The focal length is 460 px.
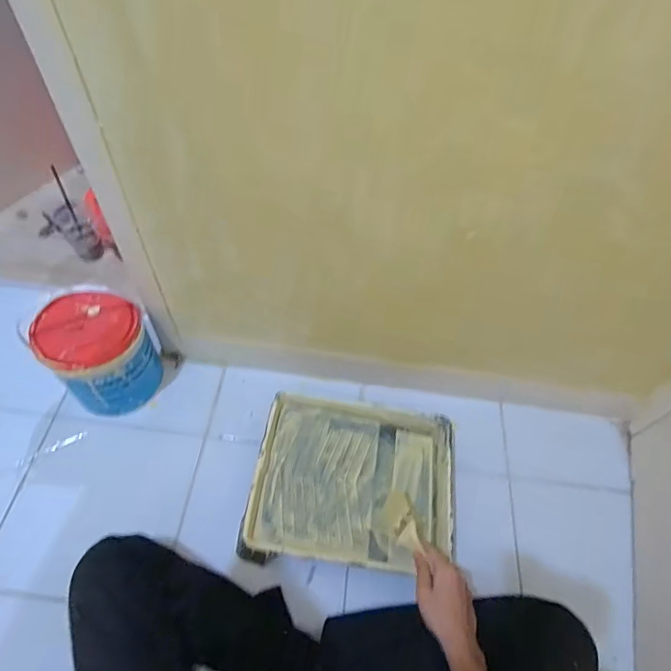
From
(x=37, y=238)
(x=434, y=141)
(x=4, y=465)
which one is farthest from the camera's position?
(x=37, y=238)

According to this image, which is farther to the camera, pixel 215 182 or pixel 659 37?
pixel 215 182

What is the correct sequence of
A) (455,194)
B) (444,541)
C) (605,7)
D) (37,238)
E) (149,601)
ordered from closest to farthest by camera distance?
(605,7)
(455,194)
(149,601)
(444,541)
(37,238)

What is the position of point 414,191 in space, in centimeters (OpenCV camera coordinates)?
(9.9, -18.1, 57.3)

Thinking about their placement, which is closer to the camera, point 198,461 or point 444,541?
point 444,541

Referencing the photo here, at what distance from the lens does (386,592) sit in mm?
746

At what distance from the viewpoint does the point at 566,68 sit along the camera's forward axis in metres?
0.441

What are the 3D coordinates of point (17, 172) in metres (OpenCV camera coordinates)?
(-0.768, -0.393, 1.103)

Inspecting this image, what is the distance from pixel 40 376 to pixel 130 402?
21.0 centimetres

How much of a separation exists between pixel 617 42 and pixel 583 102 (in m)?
0.054

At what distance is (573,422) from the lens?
921mm

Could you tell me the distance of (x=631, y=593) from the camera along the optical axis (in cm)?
80.3

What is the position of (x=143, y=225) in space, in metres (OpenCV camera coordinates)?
(-0.283, -0.162, 0.675)

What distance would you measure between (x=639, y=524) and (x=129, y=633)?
85.2 centimetres

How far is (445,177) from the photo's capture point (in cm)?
54.8

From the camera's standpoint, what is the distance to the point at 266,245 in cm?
67.7

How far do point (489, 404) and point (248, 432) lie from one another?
1.664 ft

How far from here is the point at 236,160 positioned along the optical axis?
0.583m

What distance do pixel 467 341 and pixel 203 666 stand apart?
0.607 m

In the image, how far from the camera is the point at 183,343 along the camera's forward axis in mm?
929

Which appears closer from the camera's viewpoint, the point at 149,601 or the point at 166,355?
the point at 149,601

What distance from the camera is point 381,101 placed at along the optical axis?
484mm

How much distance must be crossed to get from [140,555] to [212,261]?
458 mm
